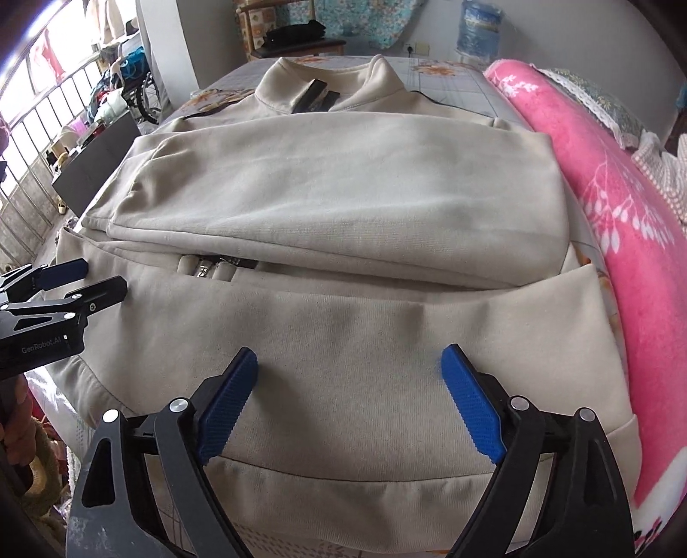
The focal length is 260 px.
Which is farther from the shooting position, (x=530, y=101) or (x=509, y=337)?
(x=530, y=101)

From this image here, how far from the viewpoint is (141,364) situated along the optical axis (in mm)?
111

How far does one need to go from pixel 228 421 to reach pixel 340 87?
35.8 centimetres

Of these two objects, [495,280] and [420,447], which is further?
[495,280]

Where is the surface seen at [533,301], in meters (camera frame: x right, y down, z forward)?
(0.094, 0.010, 0.113)

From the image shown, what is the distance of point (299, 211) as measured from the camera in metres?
0.15

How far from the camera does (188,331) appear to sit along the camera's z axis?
0.12 m

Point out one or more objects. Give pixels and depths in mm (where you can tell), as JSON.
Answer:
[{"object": "zipper", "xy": [206, 270], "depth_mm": 143}, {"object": "water bottle", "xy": [479, 30]}, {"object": "large beige zip-up jacket", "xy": [343, 193], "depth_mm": 163}, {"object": "pink blanket", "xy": [622, 206]}]

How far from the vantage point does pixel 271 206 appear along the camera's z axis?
6.25 inches

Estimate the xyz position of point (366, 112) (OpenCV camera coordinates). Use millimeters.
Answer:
(14, -155, 206)

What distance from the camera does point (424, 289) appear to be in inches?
5.28

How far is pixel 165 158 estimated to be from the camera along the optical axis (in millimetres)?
190

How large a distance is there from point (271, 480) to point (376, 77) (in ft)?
1.17

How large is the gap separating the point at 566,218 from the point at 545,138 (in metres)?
0.12

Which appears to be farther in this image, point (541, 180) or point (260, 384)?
point (541, 180)

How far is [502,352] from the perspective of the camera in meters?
0.11

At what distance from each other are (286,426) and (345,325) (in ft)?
0.18

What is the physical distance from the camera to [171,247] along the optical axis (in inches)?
5.81
